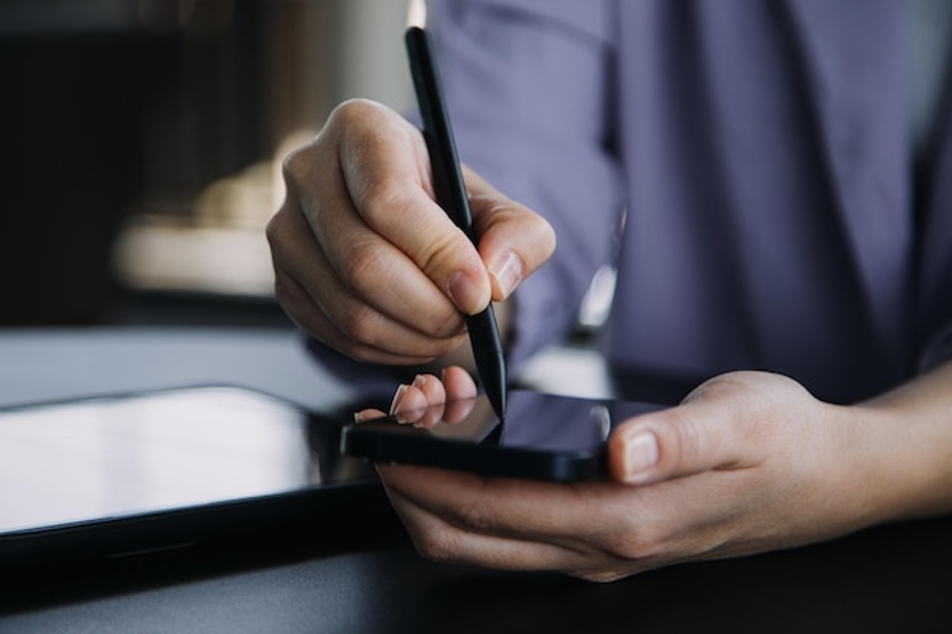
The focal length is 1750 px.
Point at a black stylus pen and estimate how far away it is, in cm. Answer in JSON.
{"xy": [455, 206], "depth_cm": 70.9}
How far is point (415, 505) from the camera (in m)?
0.605
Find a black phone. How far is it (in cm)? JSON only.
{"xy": [496, 441], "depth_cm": 58.3}
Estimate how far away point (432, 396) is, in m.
0.662
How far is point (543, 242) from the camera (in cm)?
69.4
